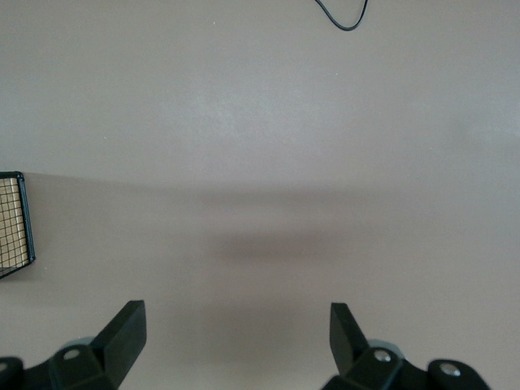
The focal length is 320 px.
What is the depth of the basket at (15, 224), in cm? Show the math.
True size ≈ 16.2 cm
Edges: (17, 171), (17, 270)
Apparent size = 270 − 171 = 99 px
Distance = focal length × true size ÷ apparent size = 320 × 16.2 ÷ 99 = 52.4 cm
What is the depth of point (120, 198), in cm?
52.4
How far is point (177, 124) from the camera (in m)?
0.508
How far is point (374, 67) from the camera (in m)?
0.499
